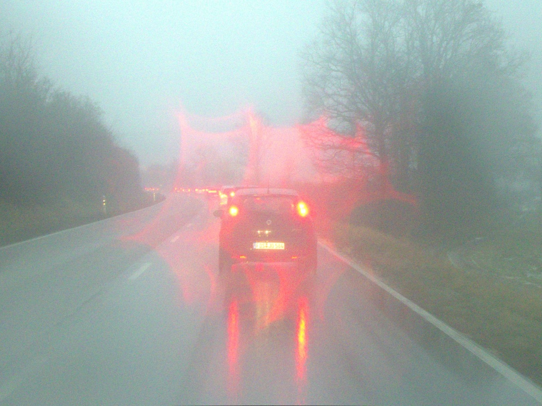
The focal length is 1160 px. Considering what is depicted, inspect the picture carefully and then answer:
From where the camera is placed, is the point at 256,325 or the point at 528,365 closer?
the point at 528,365

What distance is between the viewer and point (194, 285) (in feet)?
60.2

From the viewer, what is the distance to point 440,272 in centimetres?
1883

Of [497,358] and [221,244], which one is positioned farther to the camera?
[221,244]

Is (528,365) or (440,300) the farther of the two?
(440,300)

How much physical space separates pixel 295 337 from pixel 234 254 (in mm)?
1623

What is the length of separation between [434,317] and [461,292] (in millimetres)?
2657

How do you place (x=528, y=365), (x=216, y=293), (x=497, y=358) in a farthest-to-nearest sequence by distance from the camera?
(x=216, y=293) > (x=497, y=358) > (x=528, y=365)

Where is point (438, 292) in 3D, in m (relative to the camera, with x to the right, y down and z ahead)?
(2.31, 1.22, 16.02)

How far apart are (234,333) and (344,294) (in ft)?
6.10

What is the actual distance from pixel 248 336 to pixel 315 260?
161 centimetres

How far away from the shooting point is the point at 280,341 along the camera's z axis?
18.5 meters

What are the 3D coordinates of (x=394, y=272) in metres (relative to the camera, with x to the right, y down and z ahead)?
(2.15, 1.20, 20.27)

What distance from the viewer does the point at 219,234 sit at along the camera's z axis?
18.5 m

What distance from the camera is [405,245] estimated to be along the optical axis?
90.7 ft

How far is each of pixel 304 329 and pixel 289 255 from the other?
3.93ft

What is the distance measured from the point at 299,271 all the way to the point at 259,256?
0.67 metres

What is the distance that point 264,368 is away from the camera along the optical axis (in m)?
18.4

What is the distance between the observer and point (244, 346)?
18.5 m

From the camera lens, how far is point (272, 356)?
18.4 metres

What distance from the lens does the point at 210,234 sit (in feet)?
60.8

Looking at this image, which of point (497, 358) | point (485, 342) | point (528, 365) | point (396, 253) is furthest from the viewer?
point (396, 253)

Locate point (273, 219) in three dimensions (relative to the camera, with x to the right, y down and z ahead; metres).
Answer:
(0.04, 0.26, 18.49)
